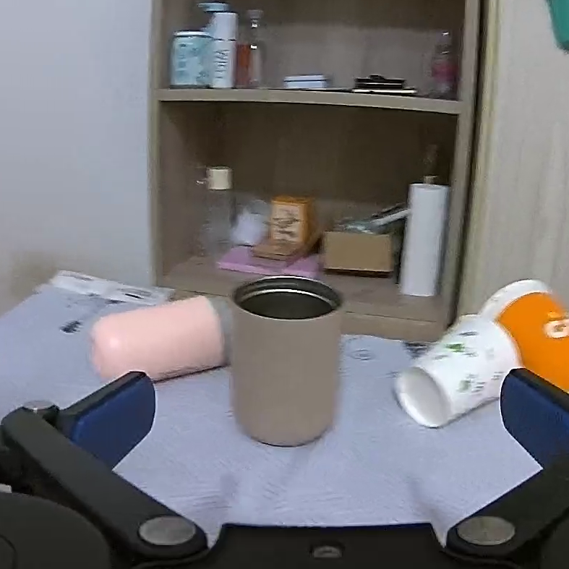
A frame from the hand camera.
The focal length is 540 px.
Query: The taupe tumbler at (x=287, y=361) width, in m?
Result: 0.075 meters
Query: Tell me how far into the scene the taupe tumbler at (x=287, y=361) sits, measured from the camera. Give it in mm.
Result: 333 millimeters
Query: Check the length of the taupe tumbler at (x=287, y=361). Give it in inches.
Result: 4.7 inches
